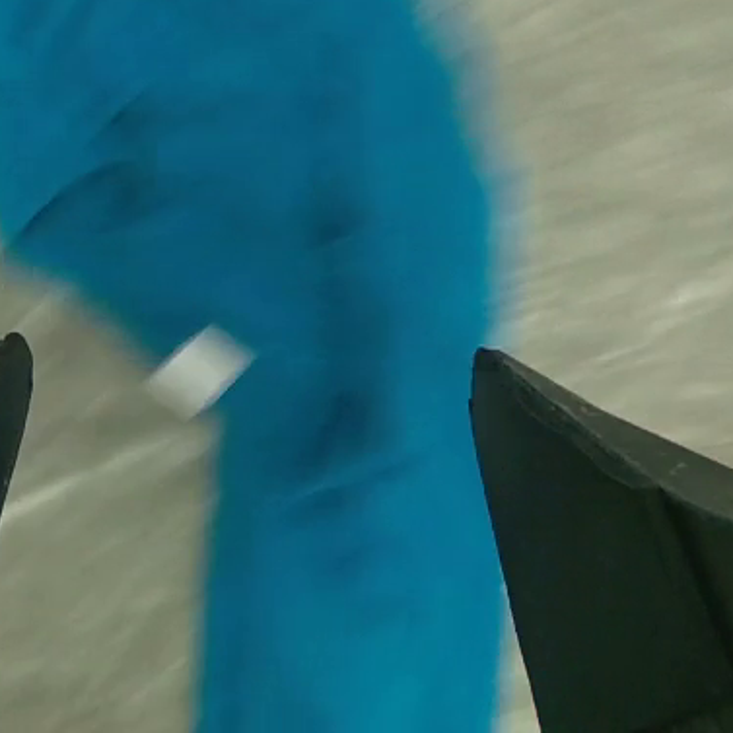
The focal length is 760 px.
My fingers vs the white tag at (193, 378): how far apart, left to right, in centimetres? 3.0 cm to the left
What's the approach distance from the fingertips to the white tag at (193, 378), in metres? Approx. 0.084 m
